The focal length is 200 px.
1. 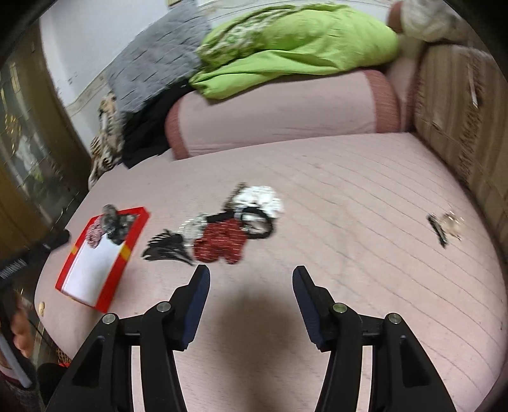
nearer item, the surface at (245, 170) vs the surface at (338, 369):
the surface at (338, 369)
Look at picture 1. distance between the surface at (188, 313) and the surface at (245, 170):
0.414 metres
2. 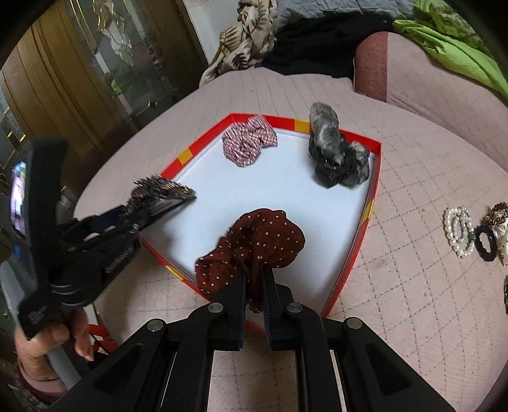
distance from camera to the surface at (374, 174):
0.196 metres
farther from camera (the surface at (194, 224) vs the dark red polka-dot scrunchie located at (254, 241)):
the surface at (194, 224)
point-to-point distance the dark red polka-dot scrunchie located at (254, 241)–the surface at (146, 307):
0.157 metres
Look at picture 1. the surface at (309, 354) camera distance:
0.172 metres
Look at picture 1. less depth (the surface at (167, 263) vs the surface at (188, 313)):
the surface at (188, 313)
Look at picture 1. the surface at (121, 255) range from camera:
0.328 metres
